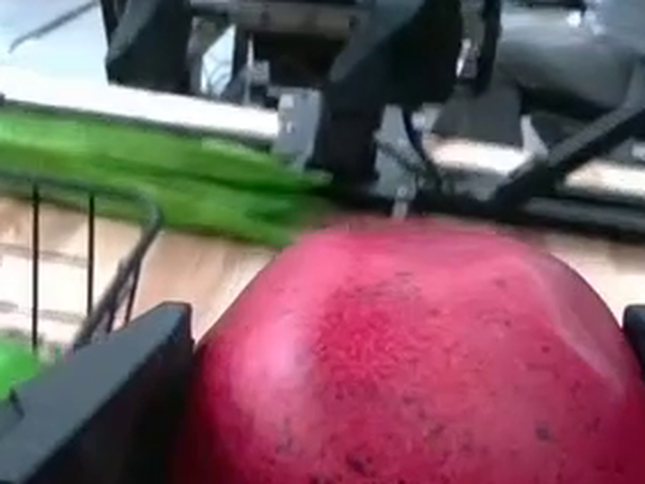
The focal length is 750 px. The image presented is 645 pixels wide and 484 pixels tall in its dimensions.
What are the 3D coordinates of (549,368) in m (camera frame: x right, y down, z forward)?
(0.025, 0.014, 0.082)

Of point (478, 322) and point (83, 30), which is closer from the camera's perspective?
point (478, 322)

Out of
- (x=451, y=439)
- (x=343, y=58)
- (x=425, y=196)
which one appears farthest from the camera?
(x=425, y=196)

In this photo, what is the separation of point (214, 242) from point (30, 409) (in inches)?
19.06

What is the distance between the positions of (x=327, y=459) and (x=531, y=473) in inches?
0.82

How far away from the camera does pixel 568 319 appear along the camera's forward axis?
8.8 cm

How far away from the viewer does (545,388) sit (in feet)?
0.26

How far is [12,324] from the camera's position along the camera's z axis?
0.45m

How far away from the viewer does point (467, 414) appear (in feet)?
0.25

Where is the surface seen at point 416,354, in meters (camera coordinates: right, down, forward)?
(0.010, 0.012, 0.081)

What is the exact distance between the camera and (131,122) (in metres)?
0.67

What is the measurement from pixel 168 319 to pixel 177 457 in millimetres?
17

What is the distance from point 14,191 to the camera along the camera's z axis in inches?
22.87

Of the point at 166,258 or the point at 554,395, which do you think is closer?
the point at 554,395

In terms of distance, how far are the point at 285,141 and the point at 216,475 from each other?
1.948 ft

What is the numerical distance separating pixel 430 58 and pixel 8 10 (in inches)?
155.45

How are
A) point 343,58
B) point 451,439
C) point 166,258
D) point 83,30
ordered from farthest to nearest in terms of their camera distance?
point 83,30 → point 166,258 → point 343,58 → point 451,439

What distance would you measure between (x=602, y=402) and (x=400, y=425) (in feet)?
0.08

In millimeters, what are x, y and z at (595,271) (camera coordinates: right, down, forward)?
(218, 24, 584)

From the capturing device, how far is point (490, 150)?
0.68 metres

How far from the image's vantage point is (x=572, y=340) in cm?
8.6

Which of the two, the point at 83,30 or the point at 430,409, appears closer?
the point at 430,409

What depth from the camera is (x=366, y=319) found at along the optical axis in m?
0.08
